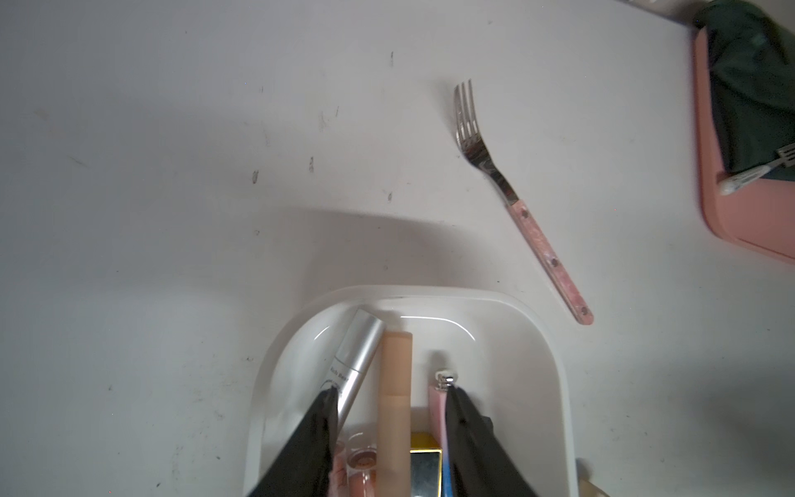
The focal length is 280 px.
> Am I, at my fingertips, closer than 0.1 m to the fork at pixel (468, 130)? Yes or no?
no
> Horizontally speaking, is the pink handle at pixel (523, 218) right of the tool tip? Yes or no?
yes
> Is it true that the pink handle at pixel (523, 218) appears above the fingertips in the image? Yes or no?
Yes.
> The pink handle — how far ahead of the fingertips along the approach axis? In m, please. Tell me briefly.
0.155 m forward.
